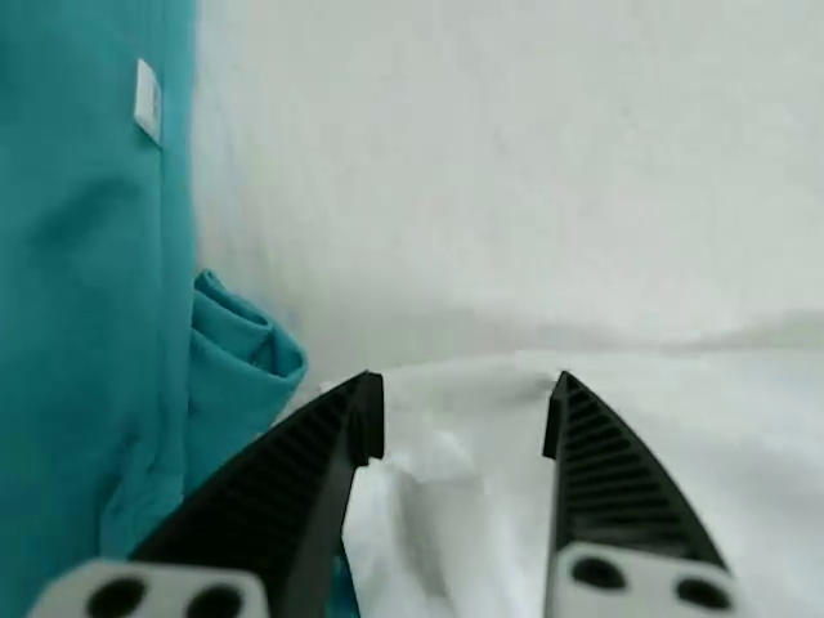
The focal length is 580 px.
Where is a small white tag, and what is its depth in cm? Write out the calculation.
Position in the image: (149, 102)
Edges: (146, 133), (150, 65)
Span in the image = sqrt((150 - 146)^2 + (133 - 65)^2) = 68 px
Actual span: about 1.6 cm
Distance from the camera = focal length * actual span / span in the image = 580 * 1.6 / 68 = 13.6 cm
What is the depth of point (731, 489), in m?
0.15
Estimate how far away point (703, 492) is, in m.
0.15
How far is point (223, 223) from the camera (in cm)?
14.9
